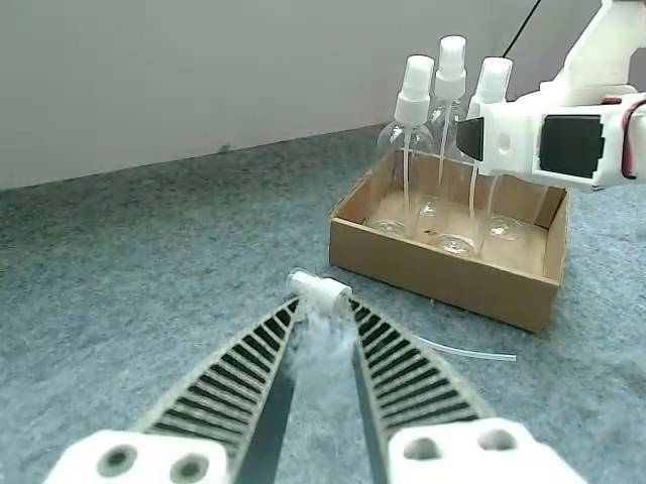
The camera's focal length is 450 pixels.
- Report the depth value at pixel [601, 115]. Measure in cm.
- Approximately 17.9 centimetres.
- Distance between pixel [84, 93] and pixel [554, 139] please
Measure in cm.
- My estimate is 37.2 centimetres.
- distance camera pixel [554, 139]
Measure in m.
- Maybe 0.204 metres.
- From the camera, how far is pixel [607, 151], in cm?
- I'd say 17.9 centimetres.
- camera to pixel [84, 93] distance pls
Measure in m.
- I'd estimate 0.395 metres.
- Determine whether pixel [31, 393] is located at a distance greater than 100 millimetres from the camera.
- Yes.
